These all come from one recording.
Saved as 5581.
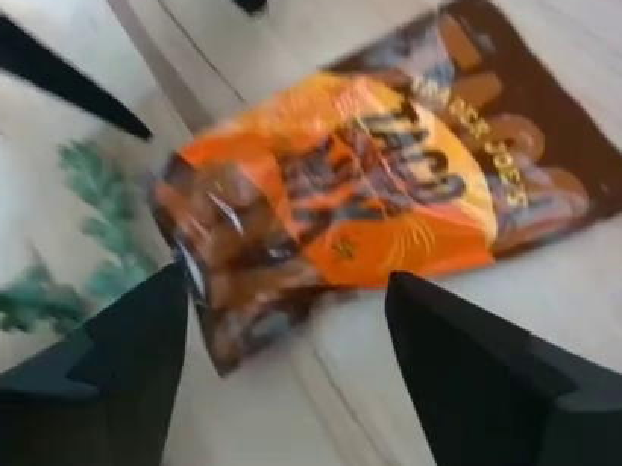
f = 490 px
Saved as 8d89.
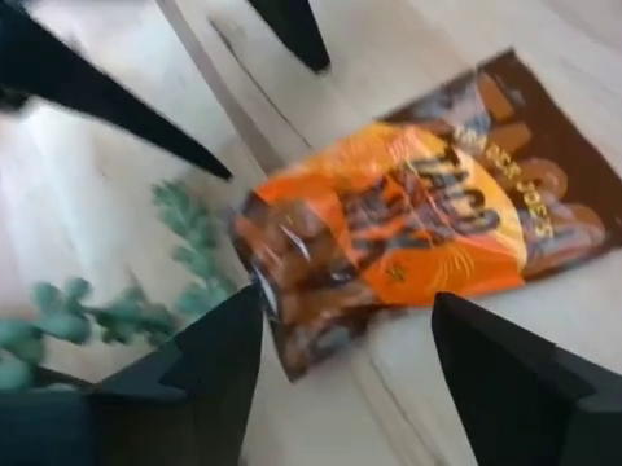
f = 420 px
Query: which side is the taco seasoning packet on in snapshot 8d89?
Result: right
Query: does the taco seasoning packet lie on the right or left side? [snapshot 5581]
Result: right
